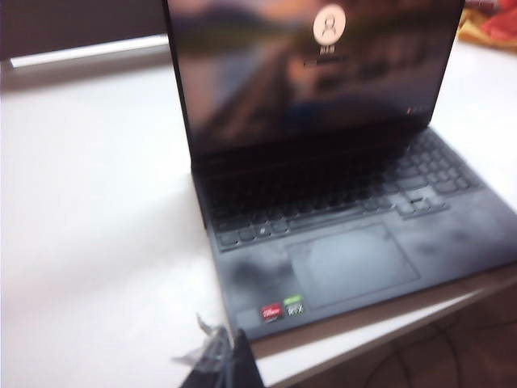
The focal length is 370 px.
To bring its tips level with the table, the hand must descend 24.9 centimeters.
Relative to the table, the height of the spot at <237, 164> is 2.2 centimeters.
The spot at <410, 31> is 16.3 centimeters above the table.
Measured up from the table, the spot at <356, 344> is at 0.0 centimeters.
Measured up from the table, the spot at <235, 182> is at 2.2 centimeters.
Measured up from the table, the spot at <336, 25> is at 18.0 centimeters.
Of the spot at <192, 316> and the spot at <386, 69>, the spot at <386, 69> is higher.
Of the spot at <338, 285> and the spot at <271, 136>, the spot at <271, 136> is higher.
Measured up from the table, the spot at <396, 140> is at 2.1 centimeters.
